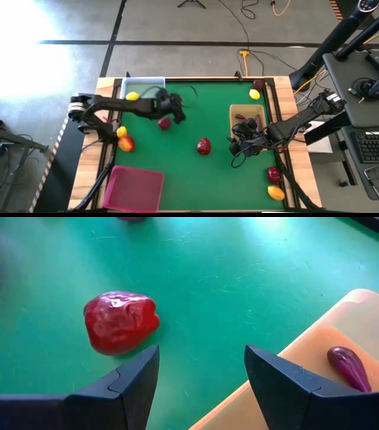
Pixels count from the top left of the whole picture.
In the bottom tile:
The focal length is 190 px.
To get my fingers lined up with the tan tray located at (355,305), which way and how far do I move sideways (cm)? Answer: Should be 22.2 cm to the right.
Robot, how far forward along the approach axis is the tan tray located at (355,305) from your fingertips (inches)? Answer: Estimated 6.5 in.
